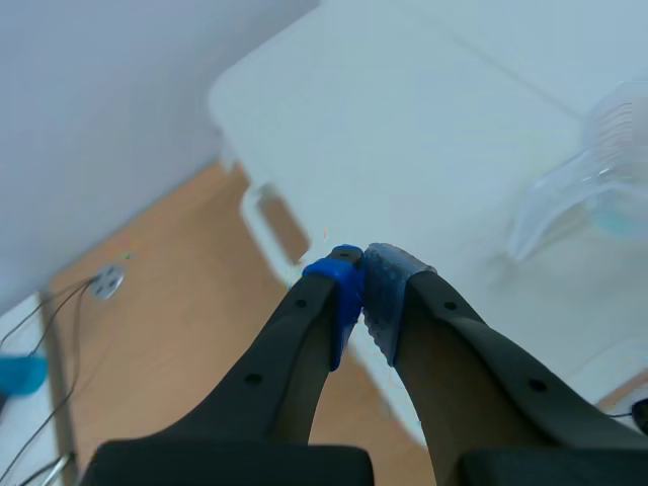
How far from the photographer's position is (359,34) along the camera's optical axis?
0.480m

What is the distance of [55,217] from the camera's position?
68.8 centimetres

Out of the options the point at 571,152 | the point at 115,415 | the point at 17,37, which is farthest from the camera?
the point at 115,415

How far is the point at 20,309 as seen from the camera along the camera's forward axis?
744mm

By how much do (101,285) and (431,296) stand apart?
30.13 inches

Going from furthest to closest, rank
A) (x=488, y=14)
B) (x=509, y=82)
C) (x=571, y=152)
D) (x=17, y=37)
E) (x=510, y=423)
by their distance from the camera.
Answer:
(x=17, y=37)
(x=488, y=14)
(x=509, y=82)
(x=571, y=152)
(x=510, y=423)

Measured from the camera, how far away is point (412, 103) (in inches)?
16.02

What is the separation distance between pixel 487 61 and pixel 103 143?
58.1cm

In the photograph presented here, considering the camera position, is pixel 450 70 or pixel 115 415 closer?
pixel 450 70

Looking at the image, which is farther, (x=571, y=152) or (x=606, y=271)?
(x=571, y=152)

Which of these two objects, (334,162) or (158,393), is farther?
(158,393)

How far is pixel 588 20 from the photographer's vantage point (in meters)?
0.385

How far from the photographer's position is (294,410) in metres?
0.073

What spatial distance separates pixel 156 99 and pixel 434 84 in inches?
18.03

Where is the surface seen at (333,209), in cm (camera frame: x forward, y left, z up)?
(37.7, -0.6, 3.9)

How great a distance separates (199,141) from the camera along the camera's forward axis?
734 mm

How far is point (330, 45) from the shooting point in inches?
19.22

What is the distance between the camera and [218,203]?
723mm

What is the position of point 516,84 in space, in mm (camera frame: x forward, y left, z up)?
(377, -181, 159)

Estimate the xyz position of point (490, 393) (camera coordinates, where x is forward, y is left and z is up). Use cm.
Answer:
(6.8, -2.8, -2.4)

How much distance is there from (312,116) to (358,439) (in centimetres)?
36.7

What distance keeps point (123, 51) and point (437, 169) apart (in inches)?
19.52

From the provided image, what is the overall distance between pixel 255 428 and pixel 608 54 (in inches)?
17.88
